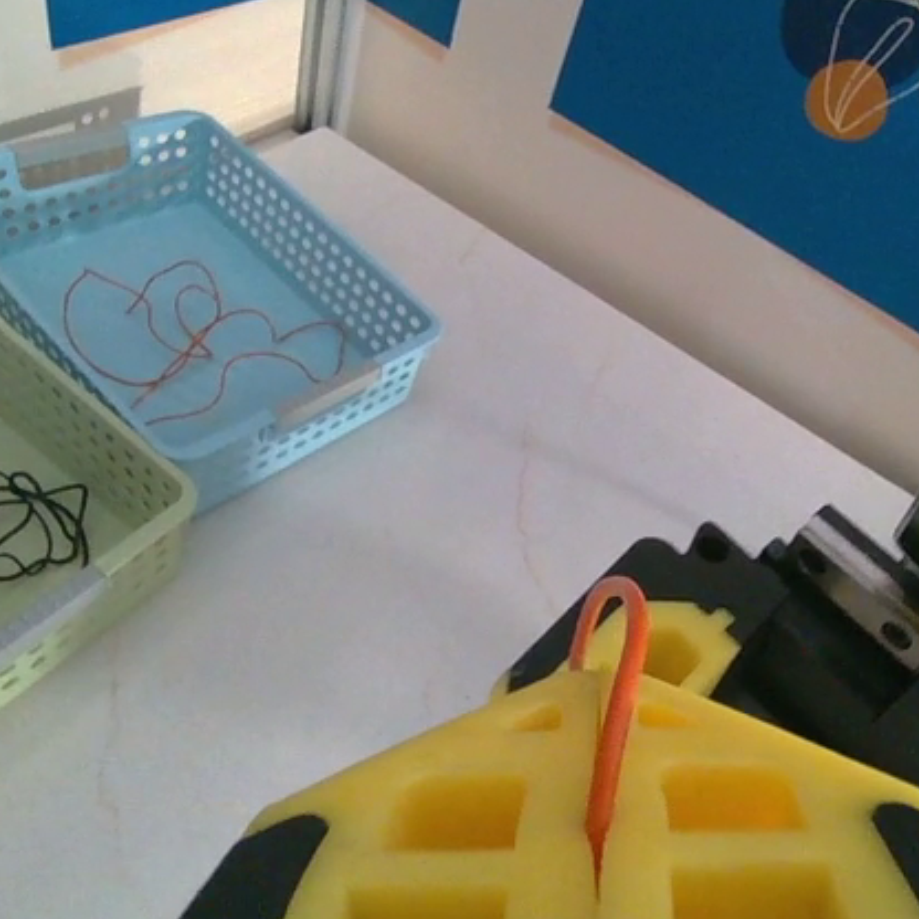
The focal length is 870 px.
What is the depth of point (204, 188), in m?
0.71
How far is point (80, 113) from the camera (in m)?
0.66
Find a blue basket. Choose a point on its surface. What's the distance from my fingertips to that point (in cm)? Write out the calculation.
Where the fingertips would meet: at (601, 717), depth ≈ 9.4 cm
Blue basket: at (146, 230), depth ≈ 68.5 cm
Ahead = object depth − fingertip depth = 68.5 − 9.4 = 59.1 cm
Right of the fingertips ≈ -35.1 cm
Down from the fingertips ≈ -16.5 cm
Straight-line distance = √(ahead² + right² + down²) = √(59.1² + (-35.1)² + (-16.5)²) = 70.7 cm
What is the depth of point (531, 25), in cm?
74.0
